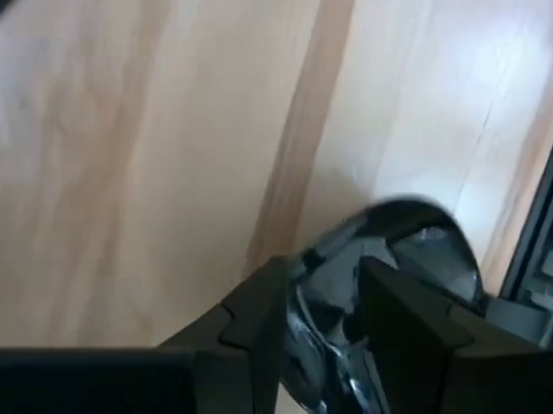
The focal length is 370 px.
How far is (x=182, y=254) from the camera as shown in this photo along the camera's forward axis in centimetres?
12.6

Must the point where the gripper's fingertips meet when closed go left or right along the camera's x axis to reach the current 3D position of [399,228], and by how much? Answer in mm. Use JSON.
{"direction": "right", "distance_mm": 27}

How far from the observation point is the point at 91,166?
4.31 inches

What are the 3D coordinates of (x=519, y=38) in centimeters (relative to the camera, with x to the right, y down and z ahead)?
(10.8, -7.5, 16.1)

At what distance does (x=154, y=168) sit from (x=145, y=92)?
0.022 metres

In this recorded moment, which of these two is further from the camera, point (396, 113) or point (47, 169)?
point (396, 113)

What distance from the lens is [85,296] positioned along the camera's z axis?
11.7 centimetres

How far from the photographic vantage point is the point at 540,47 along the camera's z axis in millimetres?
167

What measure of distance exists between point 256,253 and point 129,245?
4.3cm

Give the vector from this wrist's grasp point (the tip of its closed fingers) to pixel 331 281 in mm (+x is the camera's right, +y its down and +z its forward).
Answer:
(3, 4, 9)

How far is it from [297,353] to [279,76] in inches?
3.58

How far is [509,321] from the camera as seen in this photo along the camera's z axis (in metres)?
0.186

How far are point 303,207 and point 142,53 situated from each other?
0.072 metres

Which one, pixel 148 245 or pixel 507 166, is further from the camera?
pixel 507 166

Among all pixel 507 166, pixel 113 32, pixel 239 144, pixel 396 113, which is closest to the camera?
pixel 113 32

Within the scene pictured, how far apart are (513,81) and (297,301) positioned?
143 millimetres

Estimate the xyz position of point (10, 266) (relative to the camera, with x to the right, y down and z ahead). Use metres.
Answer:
(-0.075, 0.017, 0.108)

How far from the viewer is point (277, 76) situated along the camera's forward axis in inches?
4.90

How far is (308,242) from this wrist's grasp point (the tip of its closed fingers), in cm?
3.5

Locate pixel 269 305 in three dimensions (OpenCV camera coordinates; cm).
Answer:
(-0.1, 2.0, 7.4)

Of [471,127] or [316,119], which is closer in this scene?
[316,119]

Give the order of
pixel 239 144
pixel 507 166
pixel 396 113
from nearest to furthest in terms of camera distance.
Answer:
pixel 239 144 < pixel 396 113 < pixel 507 166

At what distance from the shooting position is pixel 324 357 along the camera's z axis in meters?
0.118

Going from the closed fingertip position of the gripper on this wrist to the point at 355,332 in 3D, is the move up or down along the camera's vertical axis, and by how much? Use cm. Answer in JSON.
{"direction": "down", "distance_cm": 2.0}

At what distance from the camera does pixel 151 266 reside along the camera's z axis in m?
0.123

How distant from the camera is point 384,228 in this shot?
4.92 inches

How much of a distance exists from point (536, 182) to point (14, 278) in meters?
0.227
